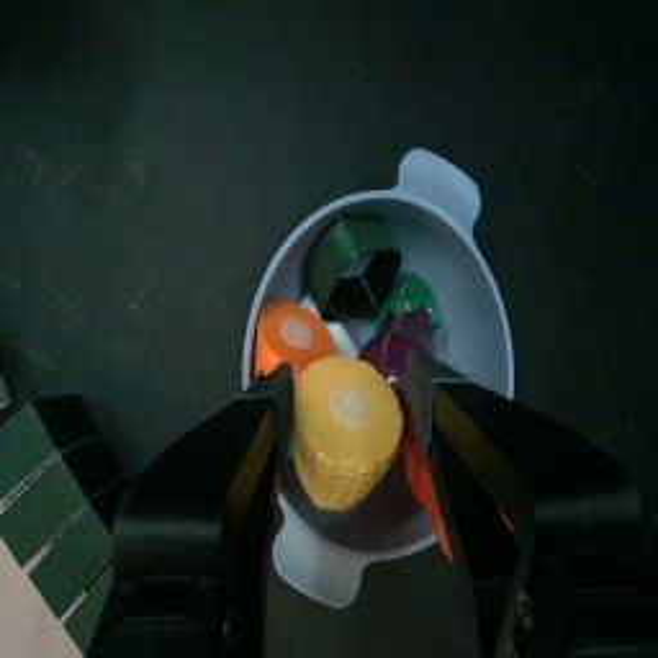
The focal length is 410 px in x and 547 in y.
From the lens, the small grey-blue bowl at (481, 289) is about 18.9 cm away.
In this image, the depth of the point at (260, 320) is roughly 17.2 cm.
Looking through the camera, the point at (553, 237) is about 23.4 cm away.
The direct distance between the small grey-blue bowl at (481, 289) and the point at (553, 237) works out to 7.8 cm.
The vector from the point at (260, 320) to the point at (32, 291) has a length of 13.4 cm.
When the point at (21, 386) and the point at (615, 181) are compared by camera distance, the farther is the point at (615, 181).
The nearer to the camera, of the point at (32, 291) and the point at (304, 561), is the point at (304, 561).
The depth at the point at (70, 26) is 22.0 cm.
